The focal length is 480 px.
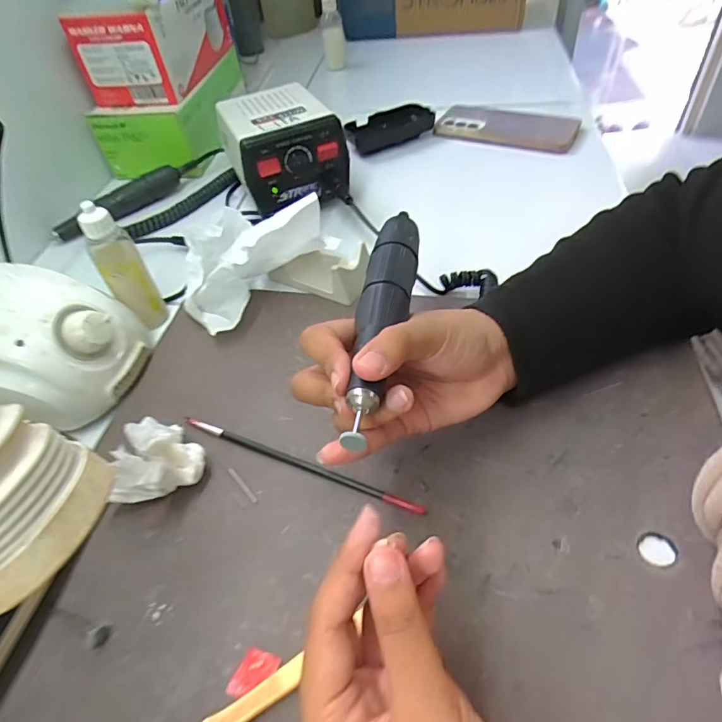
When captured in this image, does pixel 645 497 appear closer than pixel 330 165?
Yes

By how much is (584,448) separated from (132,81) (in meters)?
0.56

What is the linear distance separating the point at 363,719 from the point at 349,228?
411mm

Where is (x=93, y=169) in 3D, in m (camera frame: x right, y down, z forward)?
(-0.317, -0.228, 0.568)

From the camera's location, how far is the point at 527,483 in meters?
0.28

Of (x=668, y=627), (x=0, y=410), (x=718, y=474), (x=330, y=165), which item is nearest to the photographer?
(x=0, y=410)

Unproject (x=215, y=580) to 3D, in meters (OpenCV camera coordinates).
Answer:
(-0.079, 0.119, 0.259)

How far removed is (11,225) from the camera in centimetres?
55.3

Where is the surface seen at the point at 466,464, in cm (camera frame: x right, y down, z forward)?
(6.4, 6.3, 29.1)

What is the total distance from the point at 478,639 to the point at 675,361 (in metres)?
0.23

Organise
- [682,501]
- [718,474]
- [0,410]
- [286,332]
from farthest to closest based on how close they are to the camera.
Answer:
[286,332]
[682,501]
[718,474]
[0,410]

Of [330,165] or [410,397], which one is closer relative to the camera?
[410,397]

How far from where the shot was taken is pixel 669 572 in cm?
24.1

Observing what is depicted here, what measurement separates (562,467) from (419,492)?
86 millimetres

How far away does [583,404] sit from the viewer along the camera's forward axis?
0.31m

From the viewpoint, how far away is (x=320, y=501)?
0.28 meters

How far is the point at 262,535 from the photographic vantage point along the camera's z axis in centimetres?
27.3

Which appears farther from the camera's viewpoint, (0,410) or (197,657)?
(197,657)

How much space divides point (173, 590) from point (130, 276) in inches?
9.02

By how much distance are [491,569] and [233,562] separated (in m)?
0.14

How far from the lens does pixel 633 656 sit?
0.22 metres

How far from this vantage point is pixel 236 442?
0.31 meters

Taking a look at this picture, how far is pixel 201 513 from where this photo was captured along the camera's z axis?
28.3 centimetres
